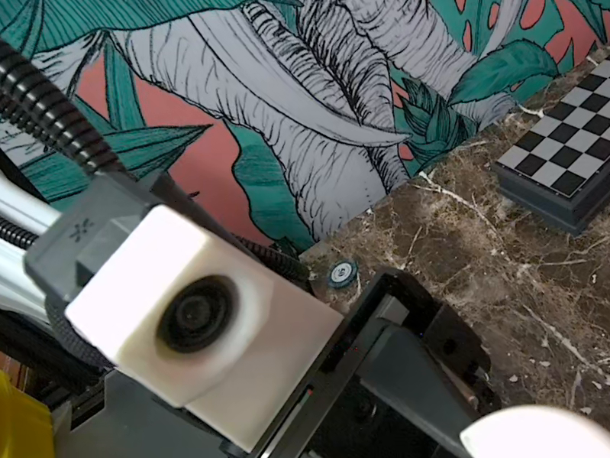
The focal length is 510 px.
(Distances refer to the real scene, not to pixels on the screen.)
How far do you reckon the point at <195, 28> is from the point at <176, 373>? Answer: 51.4 cm
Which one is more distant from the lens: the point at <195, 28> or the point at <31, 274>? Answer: The point at <195, 28>
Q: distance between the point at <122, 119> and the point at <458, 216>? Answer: 37.3 cm
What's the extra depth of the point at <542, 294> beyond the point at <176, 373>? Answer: 33.2 cm
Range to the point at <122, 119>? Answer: 61.8 cm
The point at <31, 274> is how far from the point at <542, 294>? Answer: 43.4 cm
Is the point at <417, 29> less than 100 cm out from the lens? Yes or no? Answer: Yes
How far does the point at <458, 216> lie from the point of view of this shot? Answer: 58.8 cm
